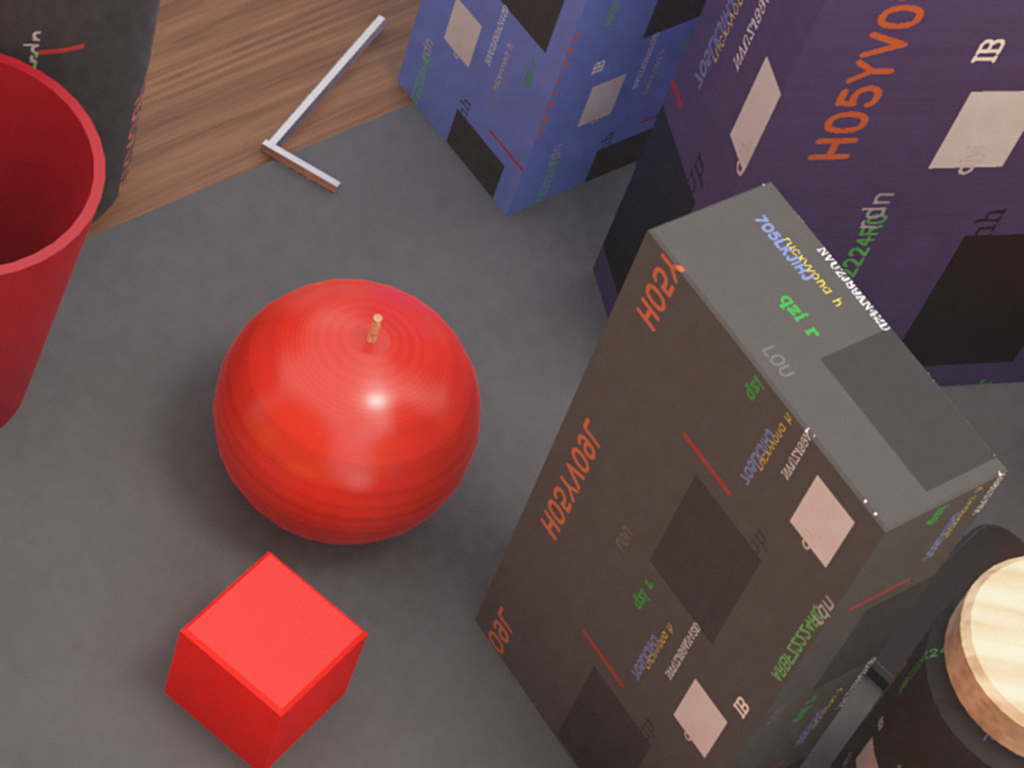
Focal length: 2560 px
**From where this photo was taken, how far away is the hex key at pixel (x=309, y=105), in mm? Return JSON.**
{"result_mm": 858}

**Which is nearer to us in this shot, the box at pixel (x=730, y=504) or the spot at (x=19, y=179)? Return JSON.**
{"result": "box at pixel (x=730, y=504)"}

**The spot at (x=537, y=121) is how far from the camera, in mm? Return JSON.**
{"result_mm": 819}

